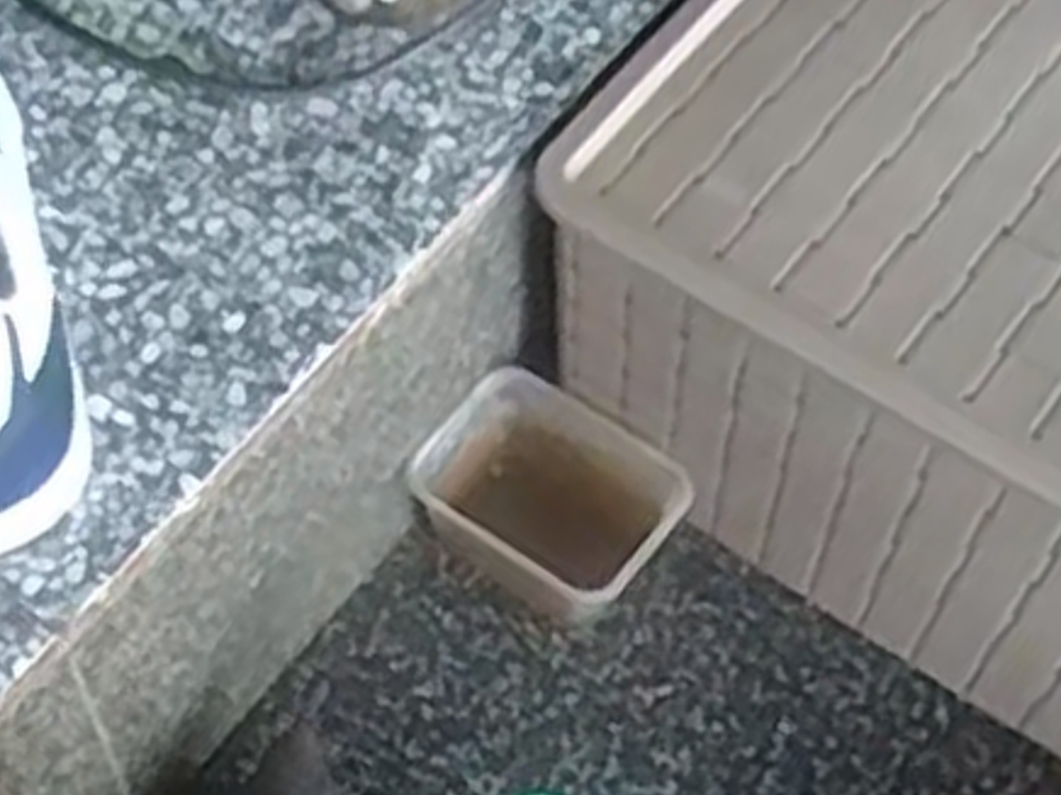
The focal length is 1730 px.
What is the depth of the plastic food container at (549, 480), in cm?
75.1
